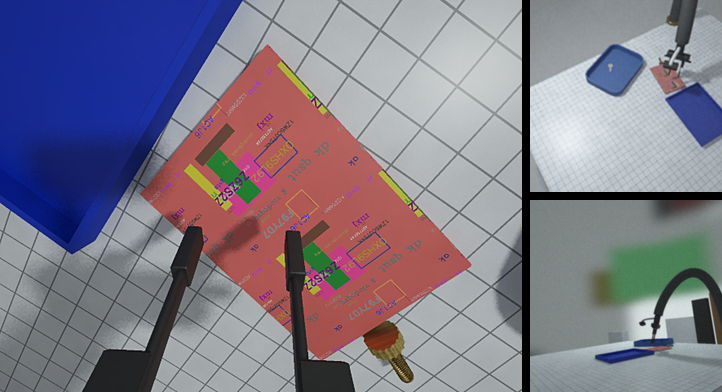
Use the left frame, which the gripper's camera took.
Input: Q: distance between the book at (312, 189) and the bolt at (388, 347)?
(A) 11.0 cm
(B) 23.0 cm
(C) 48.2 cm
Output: A
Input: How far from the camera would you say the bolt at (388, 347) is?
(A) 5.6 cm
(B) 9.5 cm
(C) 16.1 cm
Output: C
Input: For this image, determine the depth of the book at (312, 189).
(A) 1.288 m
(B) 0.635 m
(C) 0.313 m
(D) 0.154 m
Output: D
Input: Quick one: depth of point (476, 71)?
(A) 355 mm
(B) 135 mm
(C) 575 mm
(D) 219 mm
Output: B
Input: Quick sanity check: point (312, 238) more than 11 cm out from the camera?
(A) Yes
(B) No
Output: A
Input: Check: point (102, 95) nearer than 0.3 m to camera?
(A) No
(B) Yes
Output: B
